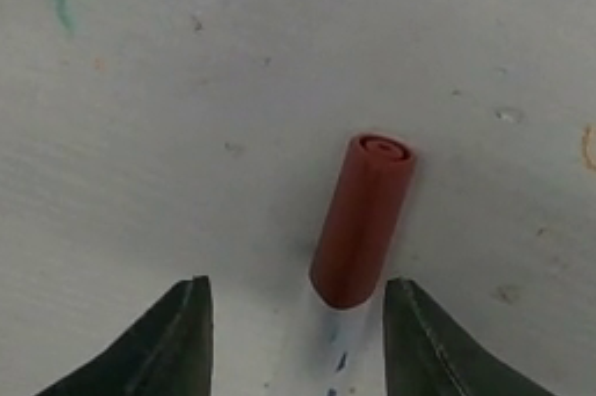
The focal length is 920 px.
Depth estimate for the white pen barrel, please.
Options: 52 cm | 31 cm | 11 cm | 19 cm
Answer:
19 cm
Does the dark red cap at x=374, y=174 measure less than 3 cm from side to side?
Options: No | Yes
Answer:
Yes
